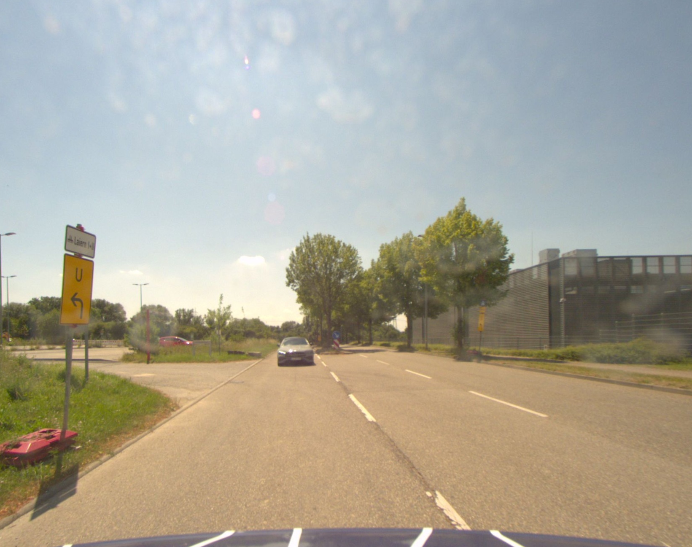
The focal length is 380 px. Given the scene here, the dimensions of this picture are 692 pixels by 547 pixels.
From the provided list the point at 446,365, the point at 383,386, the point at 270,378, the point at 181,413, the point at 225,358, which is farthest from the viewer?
the point at 225,358

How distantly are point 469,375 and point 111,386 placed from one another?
1171 centimetres

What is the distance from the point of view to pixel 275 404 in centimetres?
877

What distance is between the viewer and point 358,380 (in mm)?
13054

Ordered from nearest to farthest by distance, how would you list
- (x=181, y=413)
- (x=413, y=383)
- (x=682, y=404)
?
1. (x=181, y=413)
2. (x=682, y=404)
3. (x=413, y=383)

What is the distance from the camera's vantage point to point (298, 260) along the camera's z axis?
1406 inches

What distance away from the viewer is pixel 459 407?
28.0 feet

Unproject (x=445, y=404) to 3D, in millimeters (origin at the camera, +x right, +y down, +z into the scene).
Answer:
(2209, 2974, 8652)

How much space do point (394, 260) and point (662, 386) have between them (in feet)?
76.0

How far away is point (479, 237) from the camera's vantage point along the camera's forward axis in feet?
68.4

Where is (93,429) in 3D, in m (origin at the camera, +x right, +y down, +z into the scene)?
(-4.14, 2.51, 5.50)

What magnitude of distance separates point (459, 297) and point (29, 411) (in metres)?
19.3

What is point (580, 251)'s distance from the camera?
125 feet

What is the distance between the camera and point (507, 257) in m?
21.1

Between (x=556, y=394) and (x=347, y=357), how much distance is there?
16217 mm

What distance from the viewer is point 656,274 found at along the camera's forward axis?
33.5m

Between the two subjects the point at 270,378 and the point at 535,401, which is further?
the point at 270,378

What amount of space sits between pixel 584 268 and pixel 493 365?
20.7 meters

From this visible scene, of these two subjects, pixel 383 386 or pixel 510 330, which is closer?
pixel 383 386

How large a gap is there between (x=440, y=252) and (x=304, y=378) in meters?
11.4

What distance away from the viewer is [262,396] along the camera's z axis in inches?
392

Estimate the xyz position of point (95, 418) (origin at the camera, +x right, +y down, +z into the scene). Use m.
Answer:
(-4.63, 2.63, 6.24)

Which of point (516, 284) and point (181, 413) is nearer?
point (181, 413)
